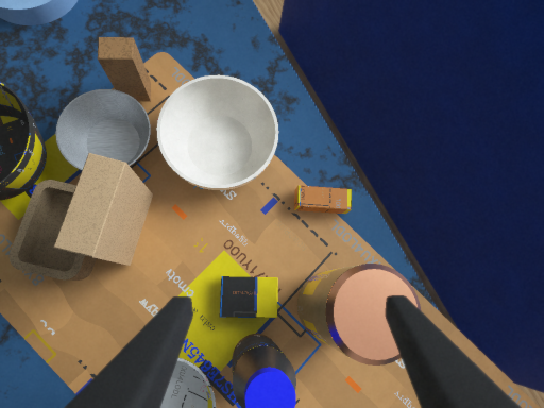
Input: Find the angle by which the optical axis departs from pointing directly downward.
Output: 14 degrees.
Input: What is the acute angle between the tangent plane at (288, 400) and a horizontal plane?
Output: 0 degrees.
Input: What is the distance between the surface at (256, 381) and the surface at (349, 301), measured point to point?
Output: 3.0 inches.
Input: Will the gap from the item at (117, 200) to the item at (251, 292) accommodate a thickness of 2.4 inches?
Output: Yes.
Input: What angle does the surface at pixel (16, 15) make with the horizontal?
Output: 90 degrees.
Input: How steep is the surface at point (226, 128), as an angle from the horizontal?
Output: 0 degrees.
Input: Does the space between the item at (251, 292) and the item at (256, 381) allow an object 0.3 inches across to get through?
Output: Yes.
